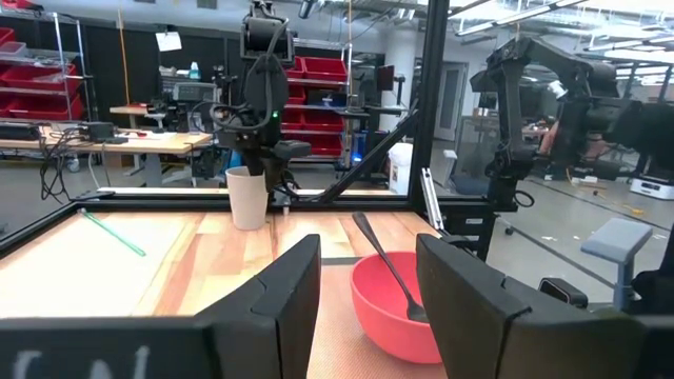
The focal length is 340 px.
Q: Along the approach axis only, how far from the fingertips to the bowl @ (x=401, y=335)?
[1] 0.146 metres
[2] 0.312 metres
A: [1]
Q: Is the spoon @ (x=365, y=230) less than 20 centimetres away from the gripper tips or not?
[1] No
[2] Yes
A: [1]
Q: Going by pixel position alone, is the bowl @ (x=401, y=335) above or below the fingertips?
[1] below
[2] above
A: [1]
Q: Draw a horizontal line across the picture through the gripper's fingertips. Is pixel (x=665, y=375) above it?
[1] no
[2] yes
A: [1]
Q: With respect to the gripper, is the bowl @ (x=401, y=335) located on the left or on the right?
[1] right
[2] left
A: [1]
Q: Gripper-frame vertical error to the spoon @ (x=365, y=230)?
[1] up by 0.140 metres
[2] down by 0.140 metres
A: [2]
